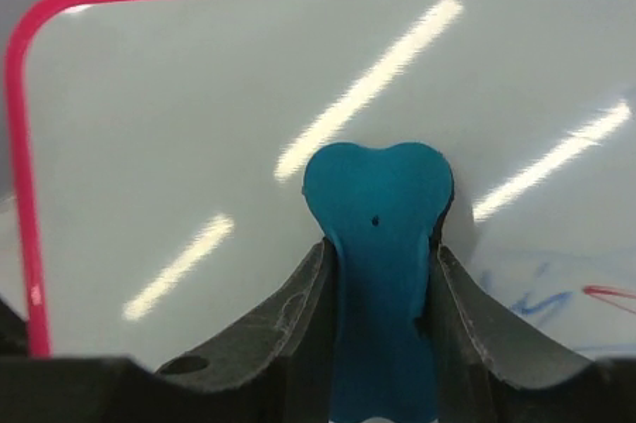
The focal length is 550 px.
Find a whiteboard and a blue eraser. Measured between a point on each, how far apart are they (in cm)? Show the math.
Whiteboard: at (628, 100), depth ≈ 15.6 cm
Blue eraser: at (378, 202), depth ≈ 13.5 cm
Offset in the image plane ≈ 7.6 cm
Depth offset = 15.6 - 13.5 = 2.1 cm
Straight-line distance = √(offset in the image plane² + depth offset²) = √(7.6² + 2.1²) = 7.9 cm
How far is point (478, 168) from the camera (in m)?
0.158
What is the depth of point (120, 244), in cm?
16.0
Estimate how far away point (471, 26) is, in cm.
15.3
